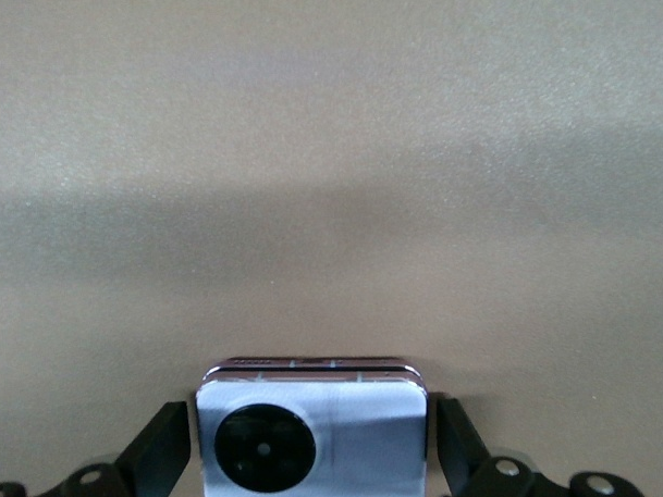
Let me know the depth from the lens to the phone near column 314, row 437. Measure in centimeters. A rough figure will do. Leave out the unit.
13

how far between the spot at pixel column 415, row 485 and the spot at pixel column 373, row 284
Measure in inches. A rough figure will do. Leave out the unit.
3

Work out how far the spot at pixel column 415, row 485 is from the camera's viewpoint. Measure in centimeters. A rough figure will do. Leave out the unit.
13

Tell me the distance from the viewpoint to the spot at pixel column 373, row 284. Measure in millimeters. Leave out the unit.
140

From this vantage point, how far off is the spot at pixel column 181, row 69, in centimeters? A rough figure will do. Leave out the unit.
13

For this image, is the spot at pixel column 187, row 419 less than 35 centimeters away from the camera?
yes

